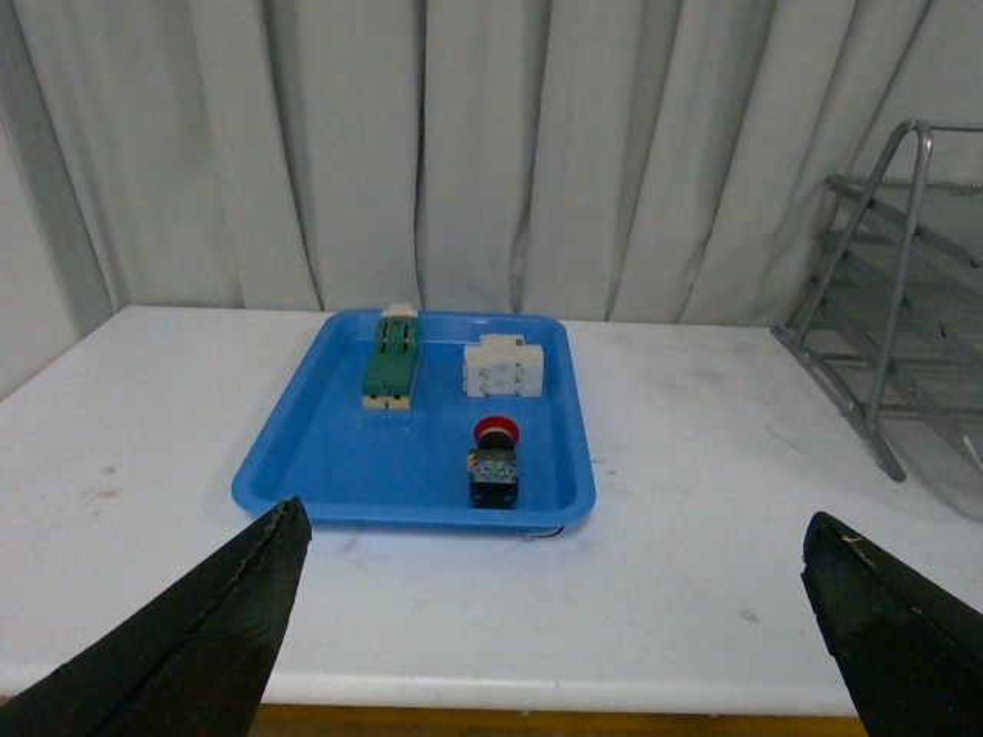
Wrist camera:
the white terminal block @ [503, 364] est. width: 2.9 inches
